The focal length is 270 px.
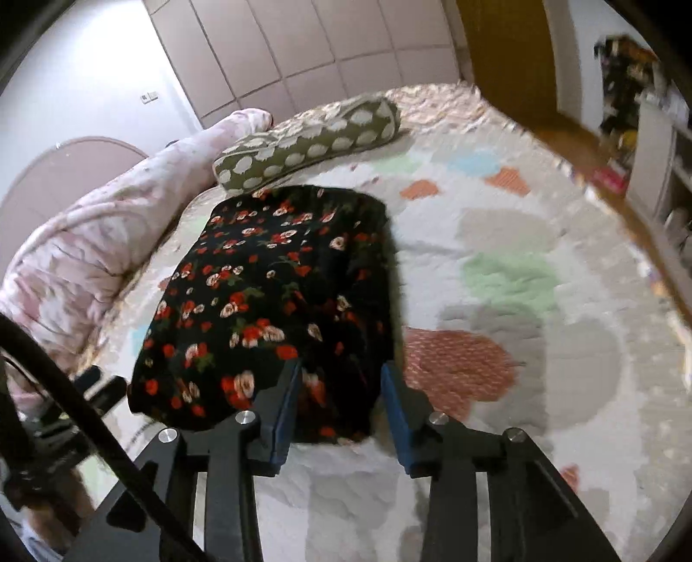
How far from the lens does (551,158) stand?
332 millimetres

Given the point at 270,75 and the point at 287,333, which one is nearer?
the point at 287,333

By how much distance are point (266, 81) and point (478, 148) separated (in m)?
1.98

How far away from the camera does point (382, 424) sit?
0.18m

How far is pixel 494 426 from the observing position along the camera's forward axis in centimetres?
15.1

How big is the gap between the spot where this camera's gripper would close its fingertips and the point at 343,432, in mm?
59

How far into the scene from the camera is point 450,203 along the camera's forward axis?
0.32m

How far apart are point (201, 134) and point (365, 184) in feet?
2.29

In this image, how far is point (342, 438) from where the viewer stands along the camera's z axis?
163 millimetres

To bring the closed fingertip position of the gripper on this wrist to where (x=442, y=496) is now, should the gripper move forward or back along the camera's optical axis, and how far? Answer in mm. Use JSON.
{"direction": "back", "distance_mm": 83}

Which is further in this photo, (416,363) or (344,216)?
(344,216)

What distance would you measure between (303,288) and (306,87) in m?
2.12

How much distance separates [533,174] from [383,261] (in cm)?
33.0

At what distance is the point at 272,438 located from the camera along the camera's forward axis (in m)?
0.07

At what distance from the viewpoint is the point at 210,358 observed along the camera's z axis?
0.16m

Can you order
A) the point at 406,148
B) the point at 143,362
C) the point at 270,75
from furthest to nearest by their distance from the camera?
the point at 270,75
the point at 406,148
the point at 143,362

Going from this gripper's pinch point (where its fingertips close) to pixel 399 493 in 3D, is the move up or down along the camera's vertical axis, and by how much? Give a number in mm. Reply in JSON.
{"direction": "down", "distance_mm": 98}

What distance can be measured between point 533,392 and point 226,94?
2.51 meters

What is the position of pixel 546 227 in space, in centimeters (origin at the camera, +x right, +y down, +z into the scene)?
(24.2, -8.3, 23.9)

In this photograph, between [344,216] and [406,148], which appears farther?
[406,148]

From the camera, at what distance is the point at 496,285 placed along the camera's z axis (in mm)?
219

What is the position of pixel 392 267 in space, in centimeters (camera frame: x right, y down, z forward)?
(5.3, -3.1, 27.3)

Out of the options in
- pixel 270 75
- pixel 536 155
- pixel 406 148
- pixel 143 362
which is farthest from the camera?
pixel 270 75

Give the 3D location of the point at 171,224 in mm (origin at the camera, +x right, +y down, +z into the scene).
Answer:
(-493, -211, 634)

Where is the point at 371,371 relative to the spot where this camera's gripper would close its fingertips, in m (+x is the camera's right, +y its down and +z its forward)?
(0.018, 0.011, 0.038)

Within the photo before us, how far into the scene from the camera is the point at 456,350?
0.20m

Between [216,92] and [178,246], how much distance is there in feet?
6.64
